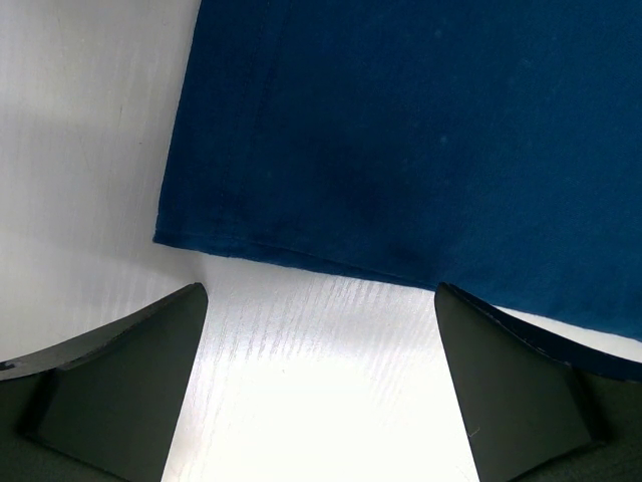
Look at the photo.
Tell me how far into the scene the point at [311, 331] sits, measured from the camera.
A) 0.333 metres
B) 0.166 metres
B) 0.166 metres
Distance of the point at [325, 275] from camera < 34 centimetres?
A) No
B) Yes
B) Yes
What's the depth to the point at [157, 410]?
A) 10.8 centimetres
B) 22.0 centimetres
A) 10.8 centimetres
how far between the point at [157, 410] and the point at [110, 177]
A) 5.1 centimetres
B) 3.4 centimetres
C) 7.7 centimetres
C) 7.7 centimetres
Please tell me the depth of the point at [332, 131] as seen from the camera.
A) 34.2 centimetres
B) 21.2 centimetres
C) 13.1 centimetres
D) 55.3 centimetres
C) 13.1 centimetres
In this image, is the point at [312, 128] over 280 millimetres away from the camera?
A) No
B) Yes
A) No
